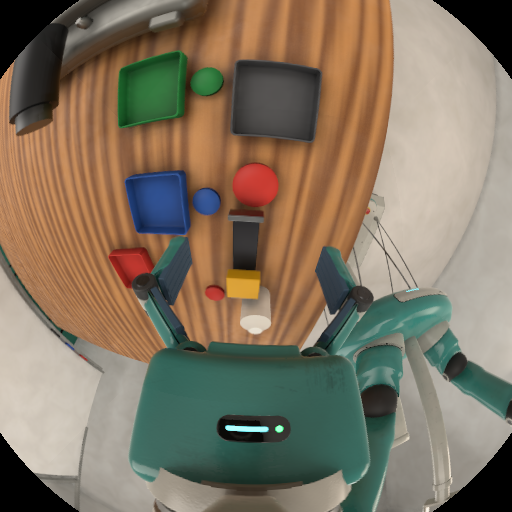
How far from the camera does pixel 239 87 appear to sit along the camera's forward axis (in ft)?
0.624

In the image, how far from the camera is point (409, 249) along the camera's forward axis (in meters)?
1.262

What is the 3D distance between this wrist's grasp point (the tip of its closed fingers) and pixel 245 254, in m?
0.211

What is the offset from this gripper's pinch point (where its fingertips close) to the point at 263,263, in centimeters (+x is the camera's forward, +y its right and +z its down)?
(25.2, 1.6, 1.7)

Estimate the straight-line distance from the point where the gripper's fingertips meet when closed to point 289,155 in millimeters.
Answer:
202

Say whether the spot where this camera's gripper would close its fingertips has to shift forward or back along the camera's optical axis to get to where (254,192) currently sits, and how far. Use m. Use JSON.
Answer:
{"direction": "forward", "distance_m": 0.139}

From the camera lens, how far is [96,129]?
0.201 metres

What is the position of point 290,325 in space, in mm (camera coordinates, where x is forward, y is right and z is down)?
(536, 105, 211)

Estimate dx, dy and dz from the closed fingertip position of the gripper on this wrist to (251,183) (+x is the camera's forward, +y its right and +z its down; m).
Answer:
(0.130, -0.006, -0.107)

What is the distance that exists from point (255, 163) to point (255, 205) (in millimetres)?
67

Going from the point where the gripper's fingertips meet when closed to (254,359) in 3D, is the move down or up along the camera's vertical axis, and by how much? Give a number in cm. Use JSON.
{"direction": "down", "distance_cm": 3.4}

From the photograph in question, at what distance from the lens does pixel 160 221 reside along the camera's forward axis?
12.84 inches

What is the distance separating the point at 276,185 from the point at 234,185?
0.211ft

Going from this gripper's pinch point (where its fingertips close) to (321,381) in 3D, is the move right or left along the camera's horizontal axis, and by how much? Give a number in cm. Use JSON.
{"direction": "right", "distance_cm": 2.0}

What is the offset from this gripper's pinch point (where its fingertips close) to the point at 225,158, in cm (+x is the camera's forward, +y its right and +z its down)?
(12.6, -4.7, -15.0)

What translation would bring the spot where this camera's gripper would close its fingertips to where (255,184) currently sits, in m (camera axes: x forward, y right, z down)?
(0.131, 0.000, -0.106)

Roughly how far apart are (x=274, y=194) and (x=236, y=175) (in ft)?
0.216

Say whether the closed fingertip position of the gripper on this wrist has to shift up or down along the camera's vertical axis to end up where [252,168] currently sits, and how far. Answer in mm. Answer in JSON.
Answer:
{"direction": "up", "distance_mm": 127}

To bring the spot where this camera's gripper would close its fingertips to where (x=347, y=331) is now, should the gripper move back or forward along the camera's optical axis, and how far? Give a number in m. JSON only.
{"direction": "back", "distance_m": 0.054}

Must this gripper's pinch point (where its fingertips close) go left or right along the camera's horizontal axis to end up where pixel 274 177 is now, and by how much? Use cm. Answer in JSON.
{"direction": "right", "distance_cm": 2.8}
